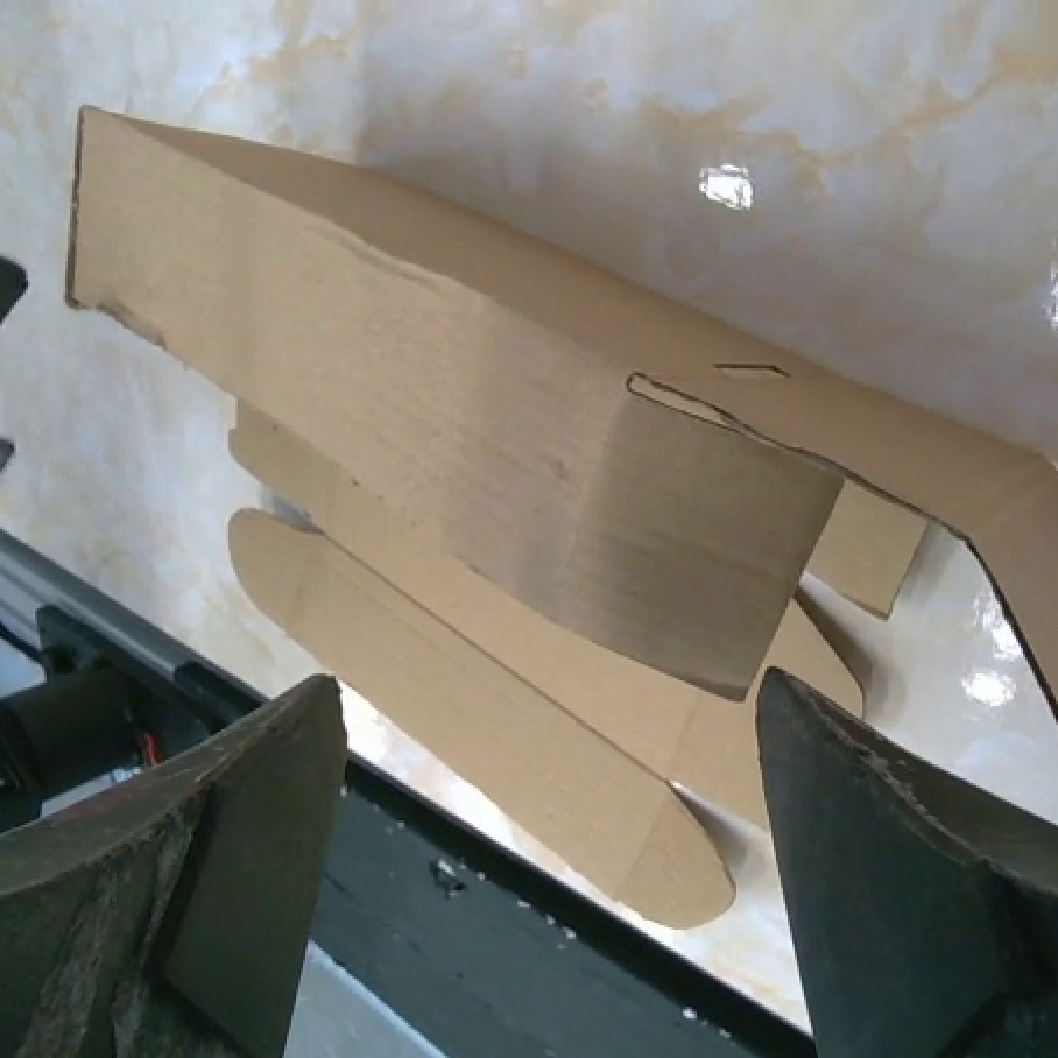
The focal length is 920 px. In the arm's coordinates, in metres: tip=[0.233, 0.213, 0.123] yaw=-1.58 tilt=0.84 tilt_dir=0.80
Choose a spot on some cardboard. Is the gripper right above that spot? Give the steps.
Cardboard: at (635, 840)
Going straight down, the gripper lands at: (613, 657)
Error right in the image ≈ -0.058 m, after correcting for the viewing angle (in raw pixels, the point is right of the landing spot)
Error up in the image ≈ -0.117 m
Image right, in the arm's axes = (cos(yaw), sin(yaw)) = (cos(-1.58), sin(-1.58)) = (-0.009, -1.000)
Image up, in the arm's axes = (-sin(yaw), cos(yaw)) = (1.000, -0.009)
Move = error right · image right + error up · image up = -0.058 · (-0.009, -1.000) + (-0.117) · (1.000, -0.009) = (-0.116, 0.059) m
Target = tip + move = (0.233, 0.213) + (-0.116, 0.059) = (0.117, 0.272) m
Length of the move = √((-0.116)² + 0.059²) = 0.130 m
Lined up (within 0.02 m)? 0.130 ≥ 0.02, so no
